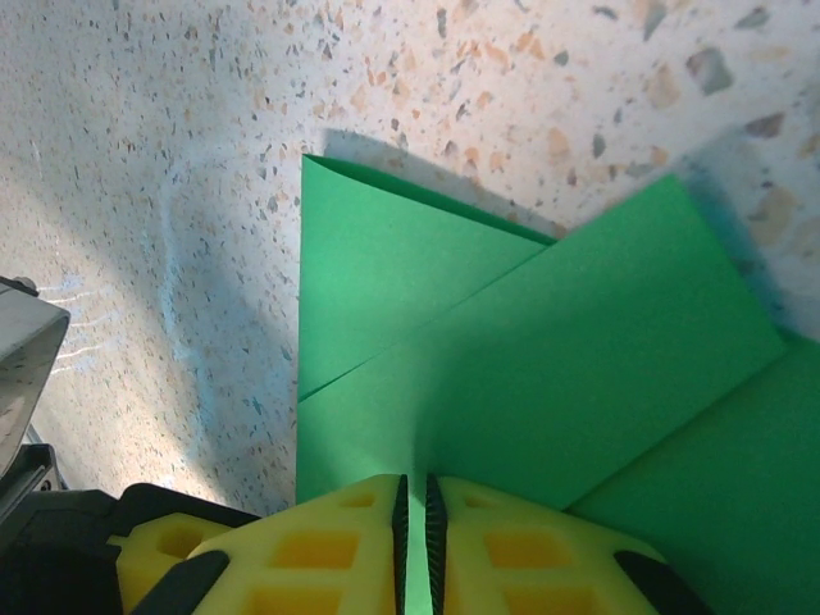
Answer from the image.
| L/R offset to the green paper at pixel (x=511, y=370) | Right: 0.013 meters. |
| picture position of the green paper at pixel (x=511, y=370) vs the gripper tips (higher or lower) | Higher. |
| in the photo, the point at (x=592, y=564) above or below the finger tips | Below. |
